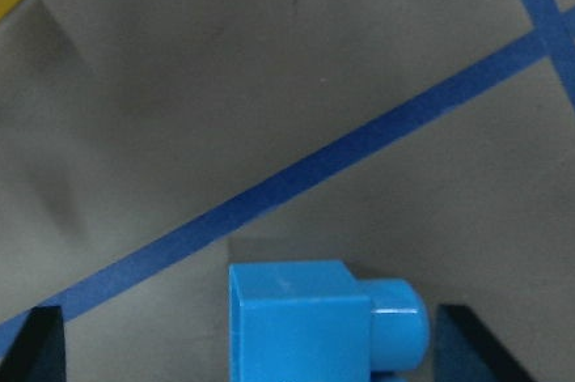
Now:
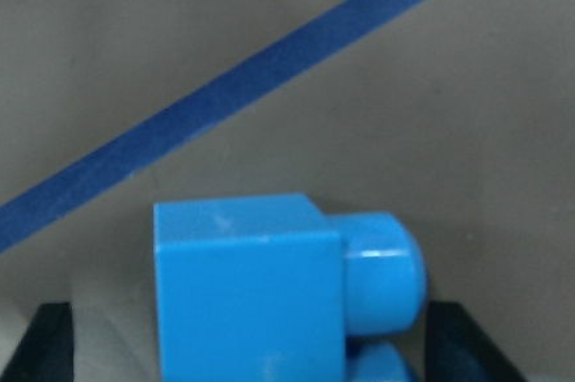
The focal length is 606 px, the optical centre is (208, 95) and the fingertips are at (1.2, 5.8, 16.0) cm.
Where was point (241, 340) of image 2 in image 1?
[297, 368]
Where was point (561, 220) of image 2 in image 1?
[535, 286]
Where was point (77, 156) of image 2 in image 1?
[175, 226]
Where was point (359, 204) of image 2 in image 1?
[381, 270]
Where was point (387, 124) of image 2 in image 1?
[404, 210]
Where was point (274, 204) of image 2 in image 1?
[319, 269]
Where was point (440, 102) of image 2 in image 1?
[446, 194]
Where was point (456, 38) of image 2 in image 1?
[458, 147]
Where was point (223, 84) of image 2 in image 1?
[283, 177]
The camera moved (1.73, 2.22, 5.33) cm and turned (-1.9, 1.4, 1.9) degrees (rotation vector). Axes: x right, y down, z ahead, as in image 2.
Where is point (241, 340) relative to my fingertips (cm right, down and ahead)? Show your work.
Same point in image 1: (297, 368)
Lens distortion: small
With the camera's turn undone = (297, 368) rotated by (1.9, -1.4, -1.9) degrees = (289, 341)
Parallax in x = 289 - 241 = 48 px
Pixels from centre = 289 - 208 = 81 px
Depth = (focal length * move right - pixels from centre * move ahead) / parallax = (606 * 1.73 - 81 * 5.33) / 48 = (1048.38 - 431.73) / 48 = 616.65 / 48 = 12.8 cm
Right of the camera = (x - centre x) * depth / focal length = (241 - 208) * 12.8 / 606 = 0.7 cm
Down from the camera = (y - centre y) * depth / focal length = (340 - 95) * 12.8 / 606 = 5.2 cm
From the fingertips = (right, down, depth) - fingertips = (0.7, 5.2, 12.8) - (1.2, 5.8, 16.0) = (-0.5, -0.6, -3.2) cm
Would the fingertips close on that exact spot? maybe
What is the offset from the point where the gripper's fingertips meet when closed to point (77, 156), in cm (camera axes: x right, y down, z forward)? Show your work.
Same point in image 1: (175, 226)
Lens distortion: small
With the camera's turn undone = (175, 226) rotated by (1.9, -1.4, -1.9) degrees = (164, 207)
Parallax in x = 164 - 77 = 87 px
Pixels from centre = 164 - 208 = -44 px
Depth = (focal length * move right - pixels from centre * move ahead) / parallax = (606 * 1.73 - (-44) * 5.33) / 87 = (1048.38 - (-234.52)) / 87 = 1282.9 / 87 = 14.7 cm
Right of the camera = (x - centre x) * depth / focal length = (77 - 208) * 14.7 / 606 = -3.2 cm
Down from the camera = (y - centre y) * depth / focal length = (156 - 95) * 14.7 / 606 = 1.5 cm
From the fingertips = (right, down, depth) - fingertips = (-3.2, 1.5, 14.7) - (1.2, 5.8, 16.0) = (-4.4, -4.3, -1.3) cm
Would the fingertips close on that exact spot? no
